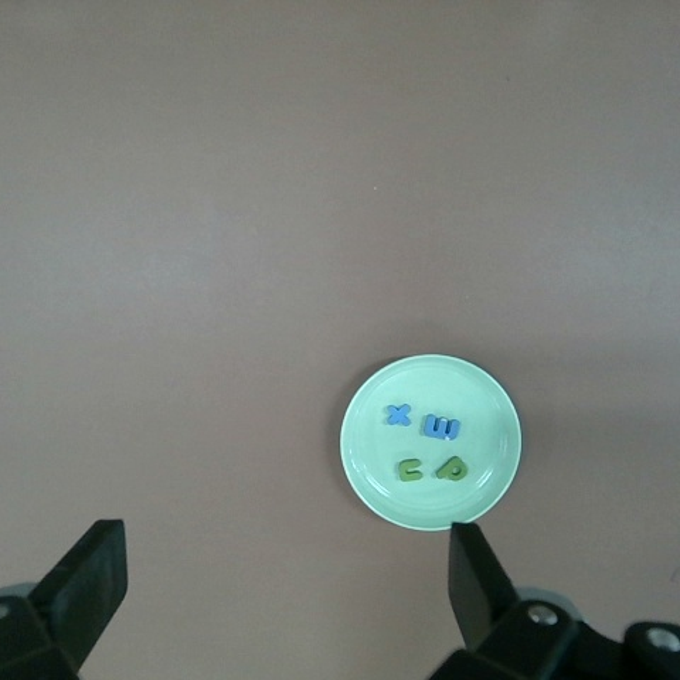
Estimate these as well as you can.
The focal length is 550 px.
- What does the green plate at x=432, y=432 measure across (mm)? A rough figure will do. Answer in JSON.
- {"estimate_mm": 198}
